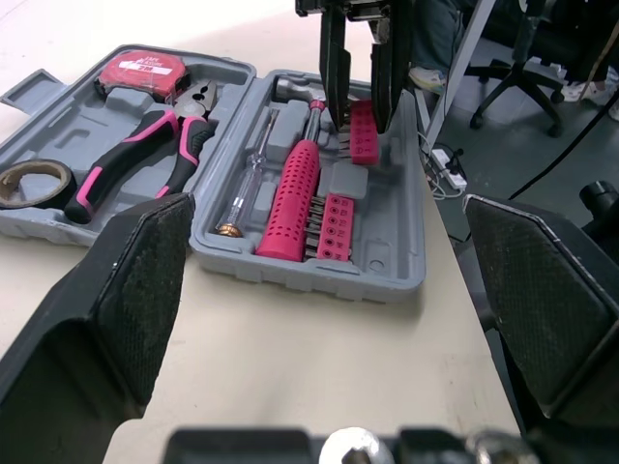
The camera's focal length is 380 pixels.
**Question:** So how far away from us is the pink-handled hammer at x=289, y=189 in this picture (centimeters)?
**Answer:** The z-distance from the camera to the pink-handled hammer at x=289, y=189 is 22.0 centimeters.

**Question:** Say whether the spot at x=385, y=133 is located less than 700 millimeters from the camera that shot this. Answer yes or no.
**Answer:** yes

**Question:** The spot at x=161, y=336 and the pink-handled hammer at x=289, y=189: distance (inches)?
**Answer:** Between the spot at x=161, y=336 and the pink-handled hammer at x=289, y=189, the distance is 6.0 inches.

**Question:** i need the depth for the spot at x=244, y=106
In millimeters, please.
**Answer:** The spot at x=244, y=106 is at a depth of 270 millimeters.

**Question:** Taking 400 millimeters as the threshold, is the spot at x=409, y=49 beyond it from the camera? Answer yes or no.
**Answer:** no

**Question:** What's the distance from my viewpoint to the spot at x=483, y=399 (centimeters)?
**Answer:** In camera coordinates, the spot at x=483, y=399 has a depth of 17.0 centimeters.

